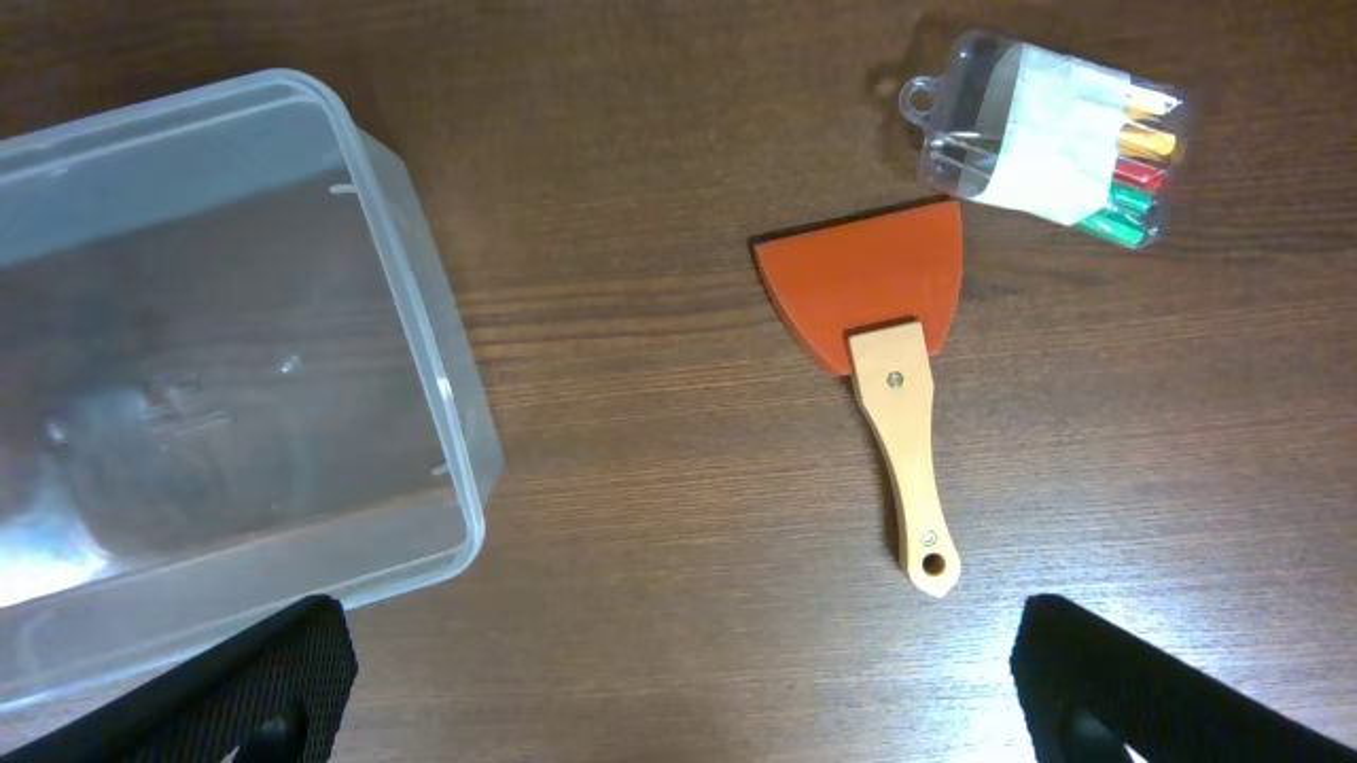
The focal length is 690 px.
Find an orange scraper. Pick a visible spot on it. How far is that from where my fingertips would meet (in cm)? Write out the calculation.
Where the fingertips would meet: pixel (670, 631), depth ≈ 9.5 cm
Orange scraper: pixel (864, 274), depth ≈ 32.7 cm
Ahead = object depth − fingertip depth = 32.7 − 9.5 = 23.2 cm
Right of the fingertips ≈ 9.1 cm
Down from the fingertips ≈ -8.5 cm
Total distance = √(ahead² + right² + down²) = √(23.2² + 9.1² + (-8.5)²) = 26.3 cm
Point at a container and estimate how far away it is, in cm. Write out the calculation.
Pixel: (1052, 130)
Edge pixels: (1018, 208), (1064, 55)
Span in the image = √((1064 − 1018)² + (208 − 55)²) = 160 px
Actual span ≈ 6.8 cm
Distance = focal length × actual span ÷ span in the image = 690 × 6.8 ÷ 160 = 29.3 cm
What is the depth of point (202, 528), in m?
0.36
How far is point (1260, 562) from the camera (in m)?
0.33
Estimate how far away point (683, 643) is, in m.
0.35
